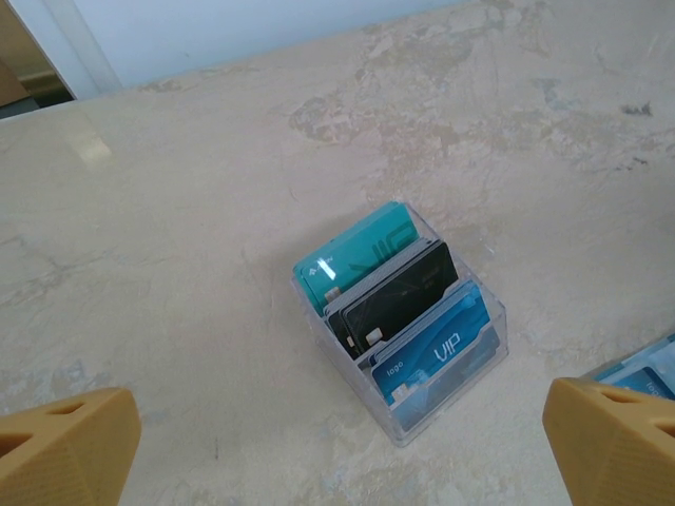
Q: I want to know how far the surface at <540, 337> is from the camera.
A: 301 millimetres.
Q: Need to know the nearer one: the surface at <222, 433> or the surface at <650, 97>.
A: The surface at <222, 433>.
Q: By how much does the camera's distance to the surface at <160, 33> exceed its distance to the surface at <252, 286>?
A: 194 millimetres.
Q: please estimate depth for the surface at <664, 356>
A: 280 millimetres.
